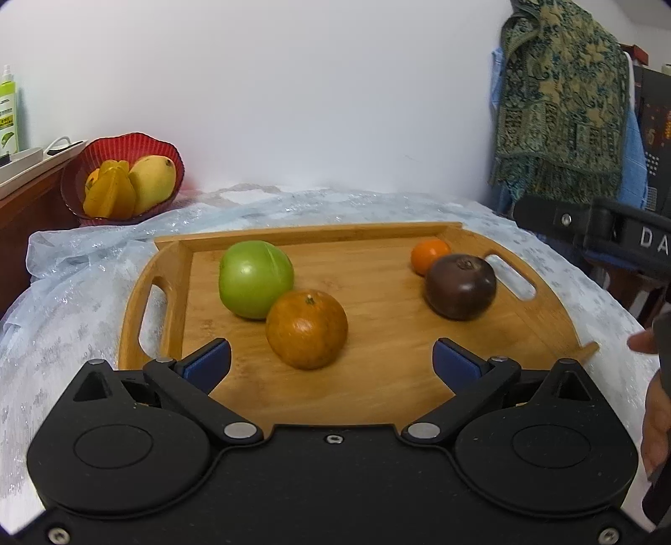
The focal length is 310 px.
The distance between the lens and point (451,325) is 25.7 centimetres.
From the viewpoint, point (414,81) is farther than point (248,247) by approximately 36.0 centimetres.
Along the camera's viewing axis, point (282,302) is 19.9 centimetres out.
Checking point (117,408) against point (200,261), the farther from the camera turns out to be point (200,261).
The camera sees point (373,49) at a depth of 52.9 centimetres.
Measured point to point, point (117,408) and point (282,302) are 14.4 centimetres apart.
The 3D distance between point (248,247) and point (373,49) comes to 54.6 centimetres.
